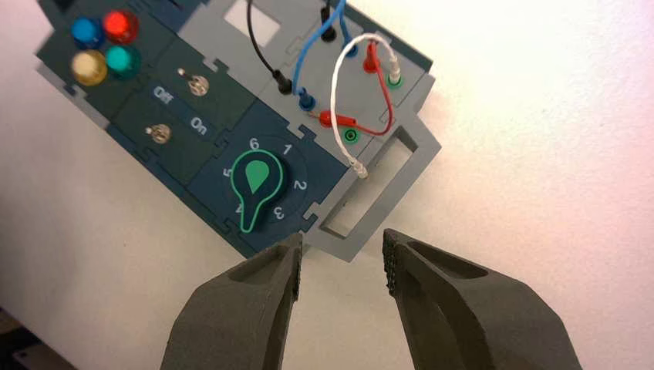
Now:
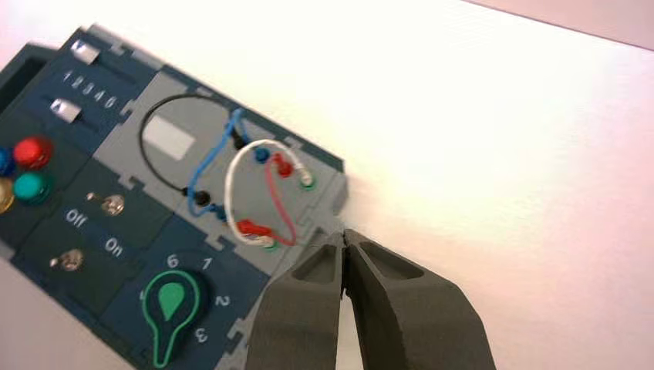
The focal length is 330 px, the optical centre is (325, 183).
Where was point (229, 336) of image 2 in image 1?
[305, 217]
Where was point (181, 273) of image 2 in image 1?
[267, 152]
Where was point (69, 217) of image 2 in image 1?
[157, 93]
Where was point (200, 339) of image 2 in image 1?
[278, 216]
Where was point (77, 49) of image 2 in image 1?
out of view
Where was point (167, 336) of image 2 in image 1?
[253, 206]
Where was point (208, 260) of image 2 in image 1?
[288, 146]
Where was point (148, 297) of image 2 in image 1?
[235, 171]
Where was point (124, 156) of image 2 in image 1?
[208, 37]
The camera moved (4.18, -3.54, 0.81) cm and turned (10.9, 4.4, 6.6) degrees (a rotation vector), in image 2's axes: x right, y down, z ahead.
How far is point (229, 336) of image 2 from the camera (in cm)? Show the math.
In image 1: (305, 217)
Lens distortion: small
Corrected for the turn = (305, 217) rotated by (-10.9, -4.4, -6.6) degrees = (286, 287)
Parallax in x = 286 - 229 = 57 px
Pixels from centre = 286 - 325 = -39 px
Depth = (focal length · move right - pixels from centre · move ahead) / parallax = (330 · 4.18 - (-39) · 0.81) / 57 = (1379.4 - (-31.59)) / 57 = 1410.99 / 57 = 24.8 cm
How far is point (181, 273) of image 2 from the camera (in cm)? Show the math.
In image 1: (267, 152)
Lens distortion: small
Corrected for the turn = (267, 152) rotated by (-10.9, -4.4, -6.6) degrees = (241, 223)
Parallax in x = 241 - 181 = 60 px
Pixels from centre = 241 - 325 = -84 px
Depth = (focal length · move right - pixels from centre · move ahead) / parallax = (330 · 4.18 - (-84) · 0.81) / 60 = (1379.4 - (-68.04)) / 60 = 1447.44 / 60 = 24.1 cm
